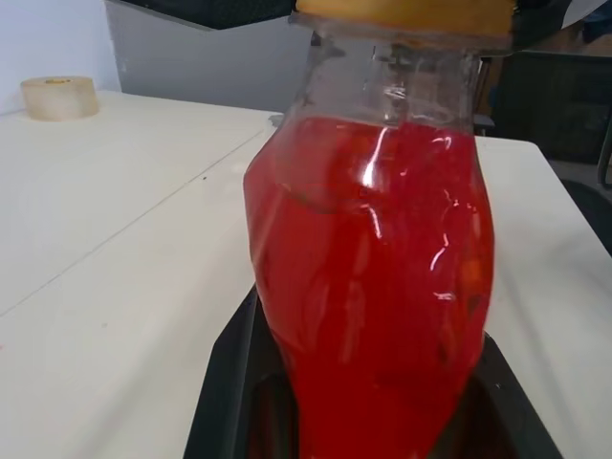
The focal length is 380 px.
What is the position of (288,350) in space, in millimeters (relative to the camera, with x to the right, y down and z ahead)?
(-3, 20, 63)

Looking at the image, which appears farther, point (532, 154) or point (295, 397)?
point (532, 154)

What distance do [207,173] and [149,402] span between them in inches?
11.09

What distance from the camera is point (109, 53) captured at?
72.9 cm

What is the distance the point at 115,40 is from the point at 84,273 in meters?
0.638

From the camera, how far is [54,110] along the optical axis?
56.9cm

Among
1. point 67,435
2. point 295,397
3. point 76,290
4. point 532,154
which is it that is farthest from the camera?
point 532,154

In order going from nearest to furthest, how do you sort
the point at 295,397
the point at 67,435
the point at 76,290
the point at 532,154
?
the point at 295,397 → the point at 67,435 → the point at 76,290 → the point at 532,154

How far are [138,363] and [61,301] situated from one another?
8.1 centimetres

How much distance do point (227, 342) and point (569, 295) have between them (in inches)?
11.07

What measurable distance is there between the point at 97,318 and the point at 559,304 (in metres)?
0.304

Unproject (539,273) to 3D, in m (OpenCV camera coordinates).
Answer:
(0.178, 0.032, 0.285)

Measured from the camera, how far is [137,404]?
18.6 cm

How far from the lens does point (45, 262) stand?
0.905 feet

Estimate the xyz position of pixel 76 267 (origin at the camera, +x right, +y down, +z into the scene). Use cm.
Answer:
(-16.7, 2.6, 27.3)

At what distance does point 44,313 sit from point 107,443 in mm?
109

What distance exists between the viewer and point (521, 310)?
0.251 metres

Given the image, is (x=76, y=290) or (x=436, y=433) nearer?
(x=436, y=433)

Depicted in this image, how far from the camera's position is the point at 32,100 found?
562mm

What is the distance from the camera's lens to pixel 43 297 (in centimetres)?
24.6

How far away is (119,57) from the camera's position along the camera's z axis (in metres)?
0.734

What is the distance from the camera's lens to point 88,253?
0.942ft
